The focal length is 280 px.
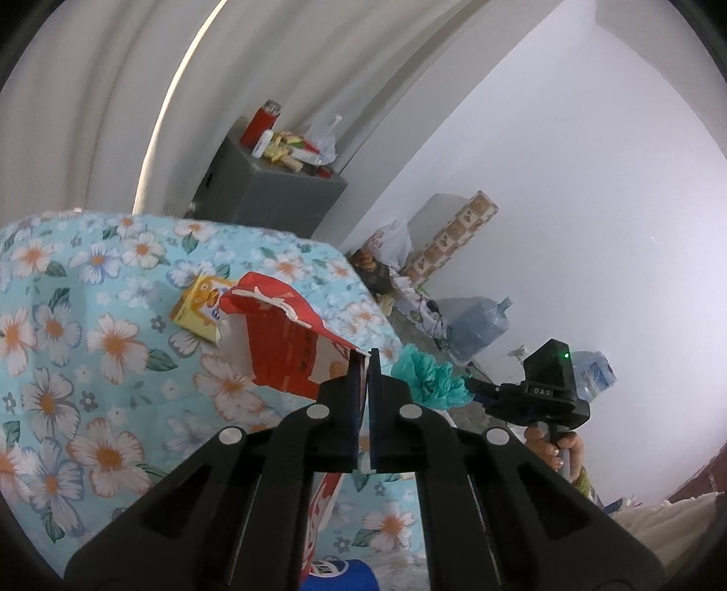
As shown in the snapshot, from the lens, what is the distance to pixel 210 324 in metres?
0.260

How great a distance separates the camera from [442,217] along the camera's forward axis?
177.0 cm

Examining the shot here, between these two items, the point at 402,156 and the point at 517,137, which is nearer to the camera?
the point at 402,156

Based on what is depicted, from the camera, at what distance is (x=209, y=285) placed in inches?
11.13

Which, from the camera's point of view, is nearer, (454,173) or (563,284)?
(563,284)

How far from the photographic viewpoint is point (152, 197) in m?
0.750

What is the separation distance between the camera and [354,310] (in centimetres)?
48.1

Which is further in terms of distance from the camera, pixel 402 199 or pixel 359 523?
pixel 402 199

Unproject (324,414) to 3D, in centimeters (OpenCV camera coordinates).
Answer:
(-1.2, 3.7, 7.6)

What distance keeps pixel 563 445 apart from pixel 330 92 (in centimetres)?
146.7

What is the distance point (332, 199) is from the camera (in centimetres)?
127.3

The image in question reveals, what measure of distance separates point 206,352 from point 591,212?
1.938 meters

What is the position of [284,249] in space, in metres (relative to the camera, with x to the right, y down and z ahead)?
(-0.137, -0.068, 0.451)

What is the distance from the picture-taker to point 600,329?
1.330m

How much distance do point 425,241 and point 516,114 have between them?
3.647 feet

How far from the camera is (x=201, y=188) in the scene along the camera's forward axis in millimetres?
962

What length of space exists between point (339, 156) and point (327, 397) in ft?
5.025

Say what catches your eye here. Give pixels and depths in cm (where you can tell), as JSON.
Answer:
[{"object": "yellow juice carton", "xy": [200, 306], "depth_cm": 26.1}, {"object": "blue can", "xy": [346, 575]}, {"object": "grey cabinet", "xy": [268, 191], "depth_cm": 90.3}, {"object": "floral cloth", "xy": [82, 363]}]
